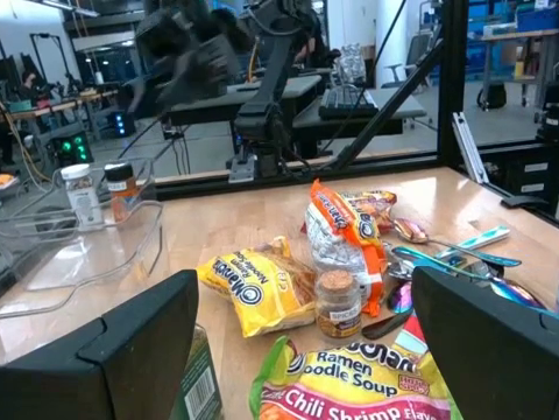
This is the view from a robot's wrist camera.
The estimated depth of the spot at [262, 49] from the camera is 76.7 centimetres.
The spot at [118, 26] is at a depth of 474.4 centimetres.
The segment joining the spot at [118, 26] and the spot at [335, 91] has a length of 459.5 centimetres.
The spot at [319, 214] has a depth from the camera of 39.6 centimetres.
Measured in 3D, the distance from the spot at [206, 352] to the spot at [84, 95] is 526.5 centimetres.
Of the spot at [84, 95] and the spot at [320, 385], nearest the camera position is the spot at [320, 385].
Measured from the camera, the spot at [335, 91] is 124.7 centimetres away.
